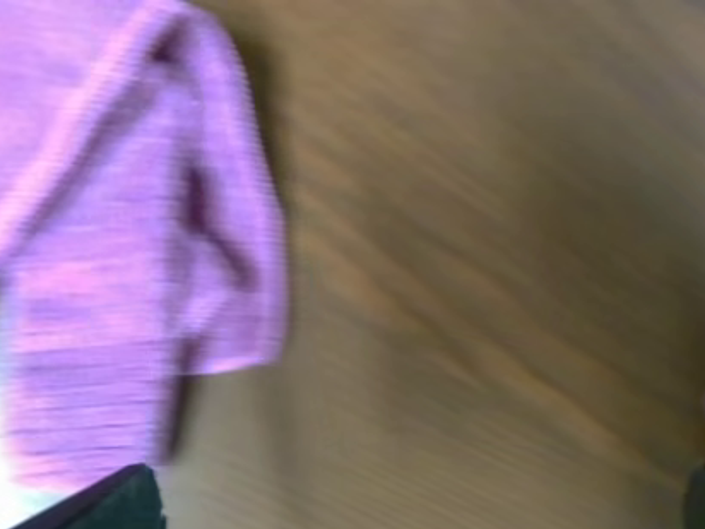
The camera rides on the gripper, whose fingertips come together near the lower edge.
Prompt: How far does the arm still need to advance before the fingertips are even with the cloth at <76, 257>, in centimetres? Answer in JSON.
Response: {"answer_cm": 13.8}

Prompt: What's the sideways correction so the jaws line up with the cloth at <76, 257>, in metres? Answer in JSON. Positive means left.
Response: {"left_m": 0.138}

